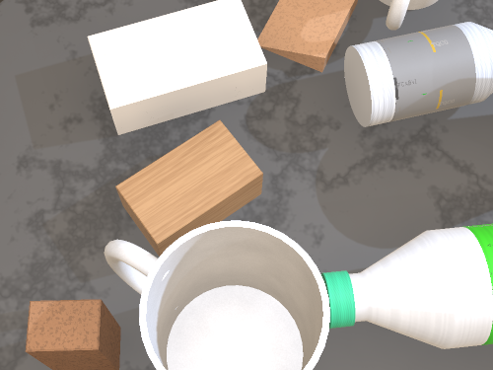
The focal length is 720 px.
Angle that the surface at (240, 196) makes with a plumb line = 0°
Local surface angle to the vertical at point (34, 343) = 90°
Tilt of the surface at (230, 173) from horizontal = 0°
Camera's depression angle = 67°
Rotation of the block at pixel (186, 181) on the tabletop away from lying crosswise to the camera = 36°
